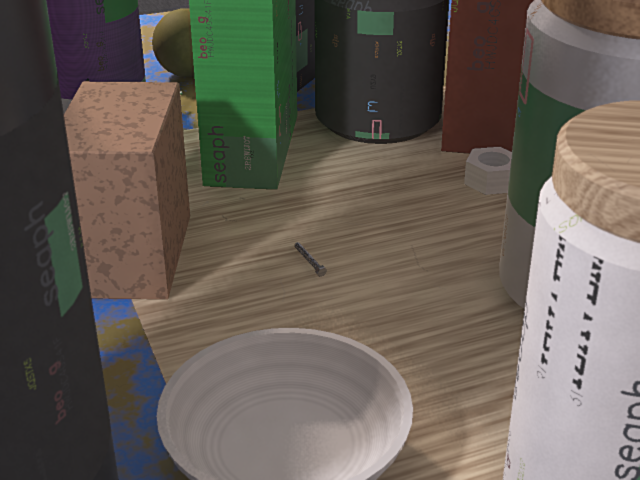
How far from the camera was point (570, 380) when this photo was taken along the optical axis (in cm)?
27.3

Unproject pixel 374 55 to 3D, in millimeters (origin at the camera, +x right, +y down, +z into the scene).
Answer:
(29, -97, 528)

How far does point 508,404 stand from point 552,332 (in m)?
0.110

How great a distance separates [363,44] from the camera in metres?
0.526

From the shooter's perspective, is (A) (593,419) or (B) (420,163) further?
(B) (420,163)

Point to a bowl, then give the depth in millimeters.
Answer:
(285, 409), 368 millimeters

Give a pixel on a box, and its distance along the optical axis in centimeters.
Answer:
(129, 185), 40.4 centimeters

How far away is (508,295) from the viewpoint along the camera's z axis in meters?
0.437

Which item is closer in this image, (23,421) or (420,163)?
(23,421)

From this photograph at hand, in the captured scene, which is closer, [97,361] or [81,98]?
[97,361]

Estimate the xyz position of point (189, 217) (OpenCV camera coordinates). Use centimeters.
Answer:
(-6.4, -1.1, 49.0)

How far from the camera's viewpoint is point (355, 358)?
37.2 centimetres

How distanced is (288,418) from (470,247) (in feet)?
0.482

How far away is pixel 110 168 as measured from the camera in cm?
40.0

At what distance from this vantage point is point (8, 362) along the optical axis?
9.67 inches

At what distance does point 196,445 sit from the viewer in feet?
1.141

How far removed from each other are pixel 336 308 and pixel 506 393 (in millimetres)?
85

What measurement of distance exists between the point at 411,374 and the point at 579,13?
0.487 feet

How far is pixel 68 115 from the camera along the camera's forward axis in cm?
42.5
